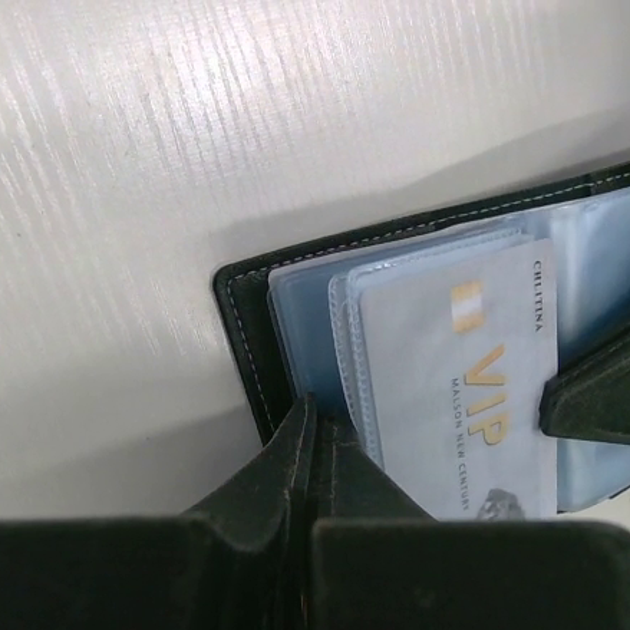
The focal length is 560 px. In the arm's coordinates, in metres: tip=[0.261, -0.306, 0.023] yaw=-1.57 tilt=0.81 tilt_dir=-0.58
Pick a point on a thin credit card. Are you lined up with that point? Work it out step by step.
Thin credit card: at (455, 329)
Where the gripper would land, going straight down: (314, 413)
Error right in the picture ≈ 0.021 m
Error up in the picture ≈ 0.027 m
Picture right, in the arm's axes = (cos(yaw), sin(yaw)) = (cos(-1.57), sin(-1.57)) = (0.001, -1.000)
Picture up, in the arm's axes = (-sin(yaw), cos(yaw)) = (1.000, 0.001)
Move = error right × picture right + error up × picture up = 0.021 × (0.001, -1.000) + 0.027 × (1.000, 0.001) = (0.027, -0.021) m
Target = tip + move = (0.261, -0.306) + (0.027, -0.021) = (0.288, -0.327) m
Length of the move = √(0.027² + (-0.021)²) = 0.034 m
Lined up (within 0.02 m)? 0.034 ≥ 0.02, so no
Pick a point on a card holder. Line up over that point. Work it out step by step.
Card holder: at (241, 283)
Where the gripper would land, going straight down: (314, 413)
Error right in the picture ≈ -0.021 m
Error up in the picture ≈ 0.038 m
Picture right, in the arm's axes = (cos(yaw), sin(yaw)) = (cos(-1.57), sin(-1.57)) = (0.001, -1.000)
Picture up, in the arm's axes = (-sin(yaw), cos(yaw)) = (1.000, 0.001)
Move = error right × picture right + error up × picture up = -0.021 × (0.001, -1.000) + 0.038 × (1.000, 0.001) = (0.038, 0.021) m
Target = tip + move = (0.261, -0.306) + (0.038, 0.021) = (0.299, -0.285) m
Length of the move = √(0.038² + 0.021²) = 0.043 m
Lined up before moving (within 0.02 m)? 0.043 ≥ 0.02, so no
